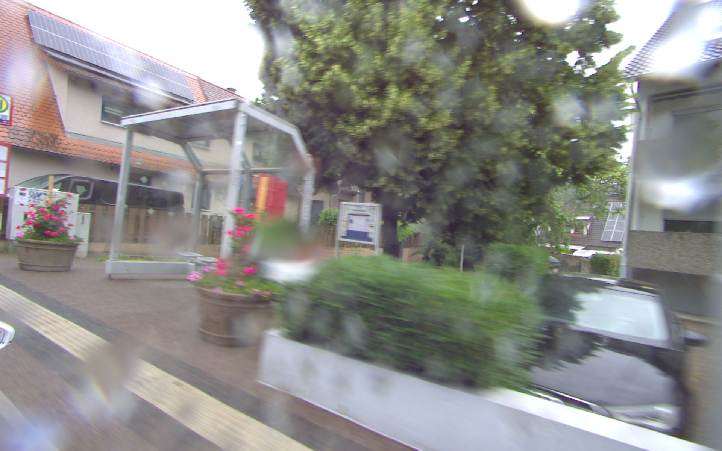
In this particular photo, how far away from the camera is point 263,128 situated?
5.52 meters

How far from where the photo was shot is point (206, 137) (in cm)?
629

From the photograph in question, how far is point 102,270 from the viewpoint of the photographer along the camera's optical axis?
7.05 m

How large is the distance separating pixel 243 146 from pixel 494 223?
6.51m

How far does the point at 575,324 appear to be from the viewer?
15.8 feet

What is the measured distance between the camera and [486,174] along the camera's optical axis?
7.56 metres

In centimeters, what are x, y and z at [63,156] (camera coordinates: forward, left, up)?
(1166, 939, 238)

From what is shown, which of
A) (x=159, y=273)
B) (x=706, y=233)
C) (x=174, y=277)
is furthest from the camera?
(x=706, y=233)

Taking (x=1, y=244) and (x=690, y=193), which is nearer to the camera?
(x=1, y=244)

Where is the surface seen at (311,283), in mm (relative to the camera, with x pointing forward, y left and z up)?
(8764, 1215, -1087)

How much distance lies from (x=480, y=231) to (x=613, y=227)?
46012 millimetres

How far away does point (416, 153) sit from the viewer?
6276mm

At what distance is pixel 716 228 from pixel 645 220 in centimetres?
180

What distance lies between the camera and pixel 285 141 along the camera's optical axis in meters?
8.20

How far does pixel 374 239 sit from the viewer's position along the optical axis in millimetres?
7380

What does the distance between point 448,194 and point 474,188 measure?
866 millimetres

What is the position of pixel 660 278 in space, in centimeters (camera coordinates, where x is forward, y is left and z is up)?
(1254, -1007, -139)

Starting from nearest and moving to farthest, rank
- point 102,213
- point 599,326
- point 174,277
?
point 599,326
point 174,277
point 102,213

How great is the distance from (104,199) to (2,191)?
327 cm

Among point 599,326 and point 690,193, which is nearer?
point 599,326

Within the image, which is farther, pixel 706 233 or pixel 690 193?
pixel 690 193

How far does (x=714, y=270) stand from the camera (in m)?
10.4

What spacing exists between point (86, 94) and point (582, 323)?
15.6 meters
